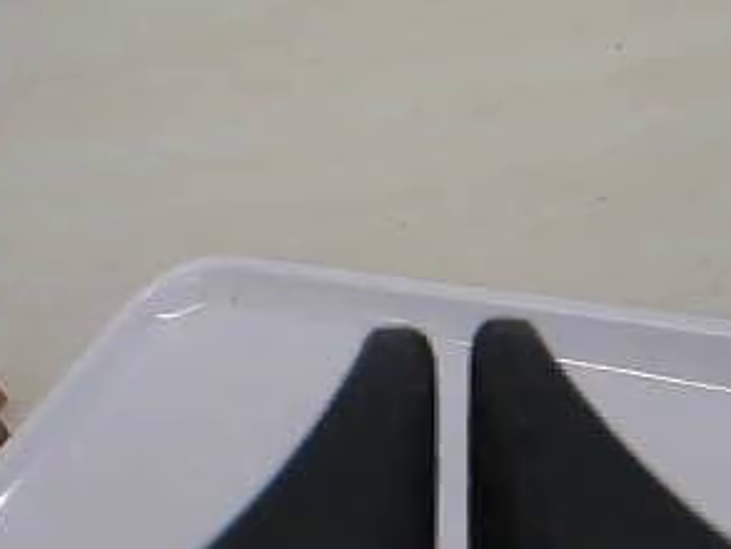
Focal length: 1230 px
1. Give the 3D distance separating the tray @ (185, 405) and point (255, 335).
The distance from the tray @ (185, 405) to point (255, 335) is 3.5 cm.
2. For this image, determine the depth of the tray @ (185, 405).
The tray @ (185, 405) is at a depth of 41.9 cm.
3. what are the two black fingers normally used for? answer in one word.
gripping
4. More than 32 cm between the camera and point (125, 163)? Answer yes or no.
Yes
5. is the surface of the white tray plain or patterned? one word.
plain
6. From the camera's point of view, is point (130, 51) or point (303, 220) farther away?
Of point (303, 220) and point (130, 51), the camera is farther from point (130, 51).
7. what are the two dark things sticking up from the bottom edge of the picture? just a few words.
black gripper fingers
